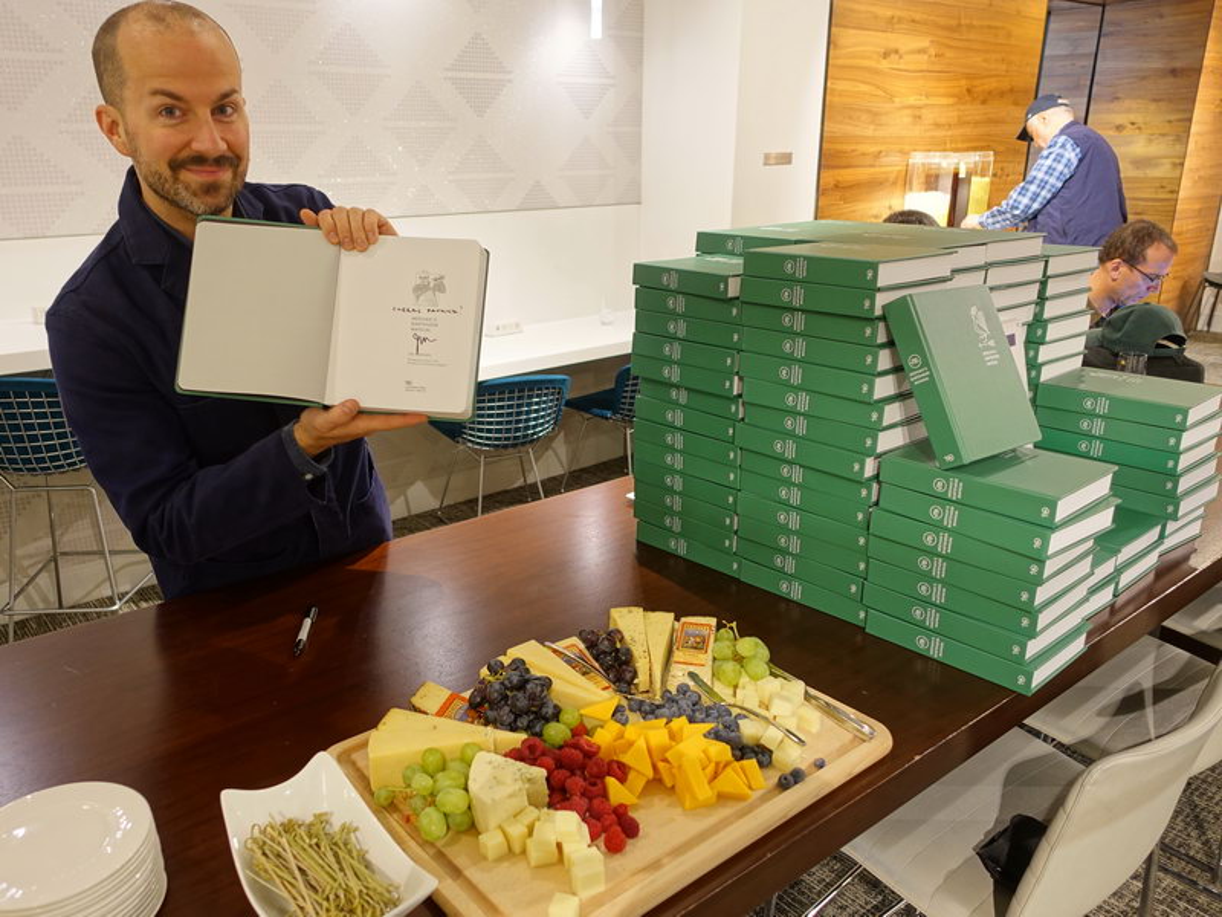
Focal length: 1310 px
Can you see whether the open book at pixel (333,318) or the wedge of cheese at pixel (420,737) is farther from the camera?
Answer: the open book
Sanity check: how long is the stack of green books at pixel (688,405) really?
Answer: 0.36 meters
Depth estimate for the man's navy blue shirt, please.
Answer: 1.55 meters
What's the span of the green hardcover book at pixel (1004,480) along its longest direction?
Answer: 0.24 meters
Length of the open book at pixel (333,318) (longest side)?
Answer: 0.31 meters
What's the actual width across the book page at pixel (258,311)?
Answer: 0.15 meters
